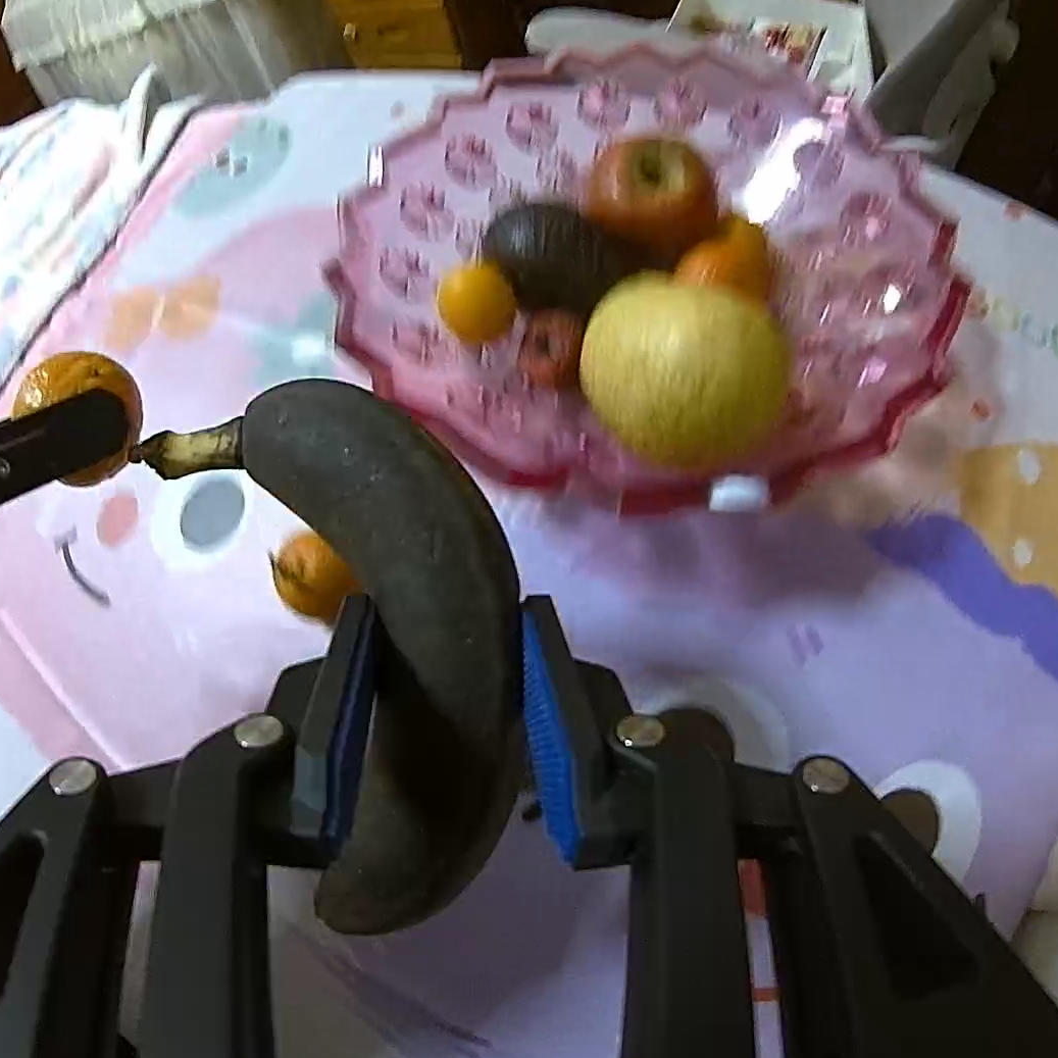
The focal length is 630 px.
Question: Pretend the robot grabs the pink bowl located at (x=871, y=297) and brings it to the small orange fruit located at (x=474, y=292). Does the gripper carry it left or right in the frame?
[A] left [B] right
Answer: [A]

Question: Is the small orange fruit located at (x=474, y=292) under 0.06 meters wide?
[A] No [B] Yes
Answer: [B]

